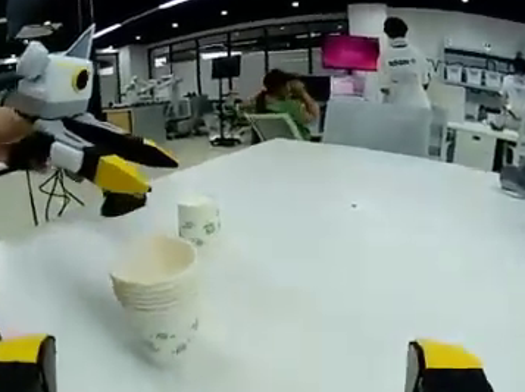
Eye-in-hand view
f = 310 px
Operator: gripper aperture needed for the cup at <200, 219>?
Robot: I'd say 2.3 inches.
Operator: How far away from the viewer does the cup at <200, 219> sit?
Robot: Approximately 16.3 inches.
